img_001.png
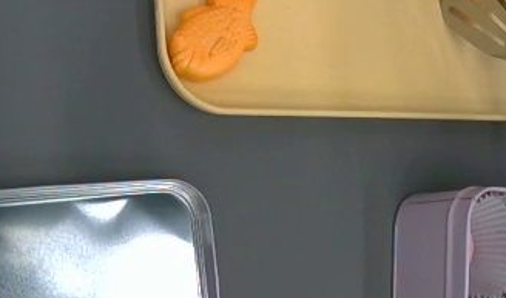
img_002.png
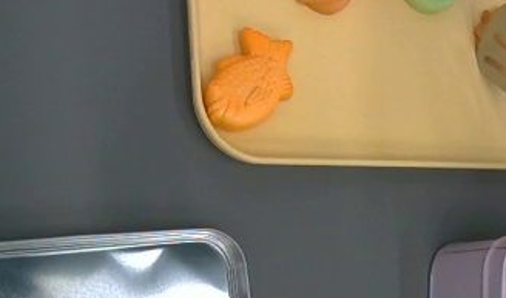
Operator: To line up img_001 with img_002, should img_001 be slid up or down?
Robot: Down.
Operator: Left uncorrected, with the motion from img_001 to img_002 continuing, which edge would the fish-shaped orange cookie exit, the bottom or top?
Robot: Bottom.
